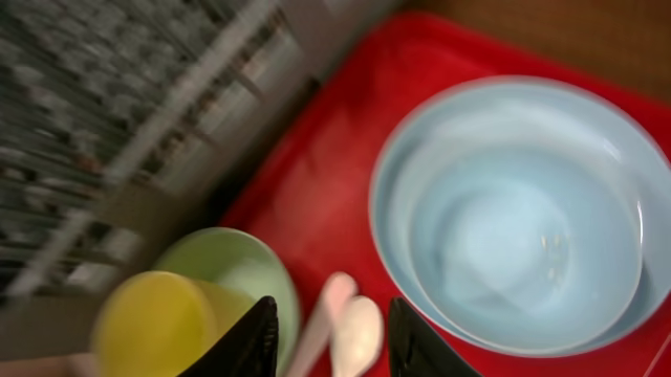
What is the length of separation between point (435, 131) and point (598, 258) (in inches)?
5.25

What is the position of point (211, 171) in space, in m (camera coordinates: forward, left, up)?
(0.269, 0.096, 0.013)

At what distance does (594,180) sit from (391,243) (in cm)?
14.1

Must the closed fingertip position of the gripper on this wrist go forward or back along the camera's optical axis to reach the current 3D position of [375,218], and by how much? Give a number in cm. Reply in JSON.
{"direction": "forward", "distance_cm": 14.8}

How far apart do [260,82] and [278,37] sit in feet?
0.11

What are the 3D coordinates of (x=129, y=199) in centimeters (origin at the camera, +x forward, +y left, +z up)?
(23.1, 13.8, -0.8)

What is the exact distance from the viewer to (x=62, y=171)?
0.20 metres

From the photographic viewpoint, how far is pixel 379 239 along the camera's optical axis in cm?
23.9

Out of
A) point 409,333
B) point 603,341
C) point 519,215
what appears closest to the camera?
point 409,333

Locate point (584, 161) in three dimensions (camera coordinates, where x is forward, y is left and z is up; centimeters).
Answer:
(22.9, -17.2, 1.8)

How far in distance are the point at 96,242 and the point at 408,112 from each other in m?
0.25

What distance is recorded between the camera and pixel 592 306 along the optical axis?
7.92 inches

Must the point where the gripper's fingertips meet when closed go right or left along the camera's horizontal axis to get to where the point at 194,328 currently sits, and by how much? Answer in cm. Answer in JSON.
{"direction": "left", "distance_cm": 8.5}

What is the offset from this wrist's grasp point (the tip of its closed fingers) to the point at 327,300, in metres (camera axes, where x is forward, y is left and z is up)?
(0.150, 0.003, -0.046)

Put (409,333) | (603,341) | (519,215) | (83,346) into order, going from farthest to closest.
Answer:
(83,346) → (519,215) → (603,341) → (409,333)

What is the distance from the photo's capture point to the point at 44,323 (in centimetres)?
23.4

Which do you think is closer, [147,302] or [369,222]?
[147,302]

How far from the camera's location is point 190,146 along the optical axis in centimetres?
24.3

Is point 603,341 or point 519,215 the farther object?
point 519,215

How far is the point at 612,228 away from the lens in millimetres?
212

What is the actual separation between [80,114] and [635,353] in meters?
0.36

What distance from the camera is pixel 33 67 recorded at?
176 mm

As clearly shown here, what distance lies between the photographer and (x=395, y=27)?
0.30 meters

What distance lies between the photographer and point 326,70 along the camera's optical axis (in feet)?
0.97

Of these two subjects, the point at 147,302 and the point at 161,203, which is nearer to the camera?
the point at 147,302

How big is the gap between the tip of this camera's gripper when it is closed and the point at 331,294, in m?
0.16

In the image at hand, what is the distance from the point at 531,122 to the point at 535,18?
102 mm
